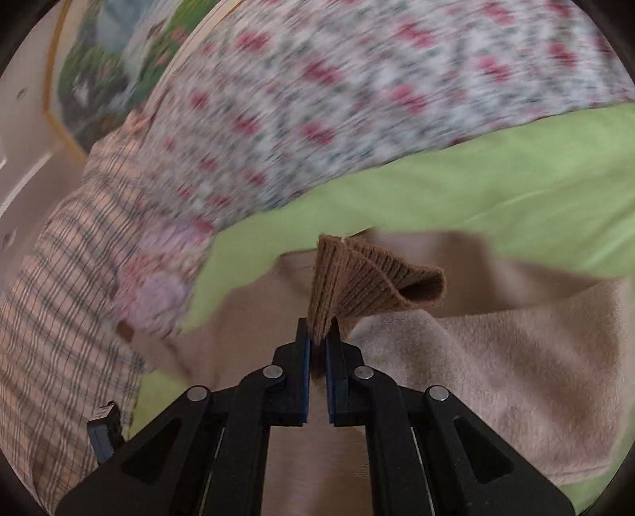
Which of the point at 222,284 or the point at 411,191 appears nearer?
the point at 411,191

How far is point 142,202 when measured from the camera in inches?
22.37

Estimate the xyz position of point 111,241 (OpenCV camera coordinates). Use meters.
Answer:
(-0.570, -0.056, 0.508)

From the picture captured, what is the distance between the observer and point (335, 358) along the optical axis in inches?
3.41

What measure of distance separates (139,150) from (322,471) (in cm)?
85.1

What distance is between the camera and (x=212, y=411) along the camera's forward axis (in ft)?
0.202

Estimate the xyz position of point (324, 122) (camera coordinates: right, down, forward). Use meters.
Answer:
(0.015, -0.207, 0.319)

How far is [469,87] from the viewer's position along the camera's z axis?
0.209 meters

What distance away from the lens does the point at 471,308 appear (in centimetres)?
18.0

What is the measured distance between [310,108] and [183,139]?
0.269m

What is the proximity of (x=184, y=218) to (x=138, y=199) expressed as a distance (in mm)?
169

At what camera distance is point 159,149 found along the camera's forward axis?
0.434 metres

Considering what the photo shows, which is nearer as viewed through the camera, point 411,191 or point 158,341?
point 411,191

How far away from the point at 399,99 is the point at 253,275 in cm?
34.9

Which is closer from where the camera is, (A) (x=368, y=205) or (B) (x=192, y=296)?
(A) (x=368, y=205)

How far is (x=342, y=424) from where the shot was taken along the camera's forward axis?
0.065 m

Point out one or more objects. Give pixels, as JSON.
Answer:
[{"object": "brown cuff", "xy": [369, 286]}]

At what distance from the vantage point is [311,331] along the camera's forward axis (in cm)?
10.2
